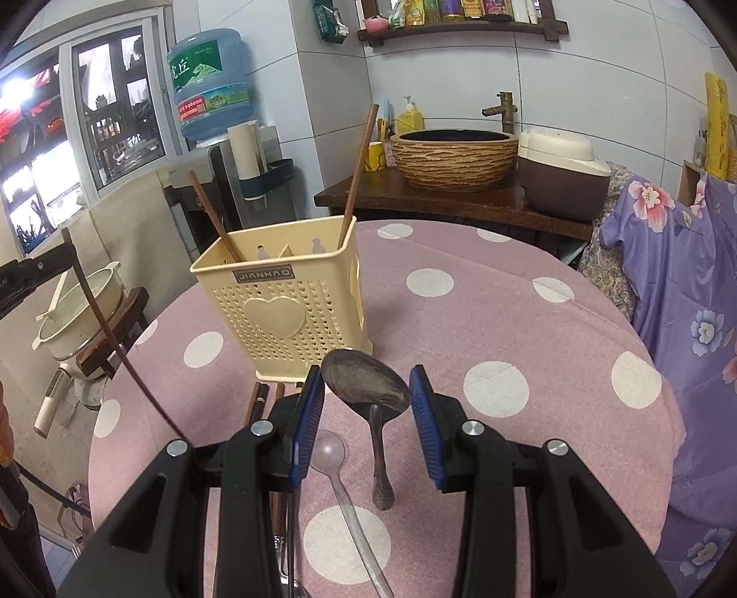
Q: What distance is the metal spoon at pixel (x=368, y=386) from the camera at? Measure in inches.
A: Estimated at 4.4 in.
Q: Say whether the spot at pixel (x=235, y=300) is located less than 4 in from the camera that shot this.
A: no
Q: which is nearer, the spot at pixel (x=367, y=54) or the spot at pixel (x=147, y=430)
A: The spot at pixel (x=147, y=430) is closer.
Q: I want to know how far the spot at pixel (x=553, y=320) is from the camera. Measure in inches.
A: It's about 12.2 in away.
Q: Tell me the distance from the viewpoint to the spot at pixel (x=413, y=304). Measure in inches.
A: 14.9 in from the camera.
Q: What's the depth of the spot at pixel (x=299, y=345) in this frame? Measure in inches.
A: I'd estimate 10.4 in.
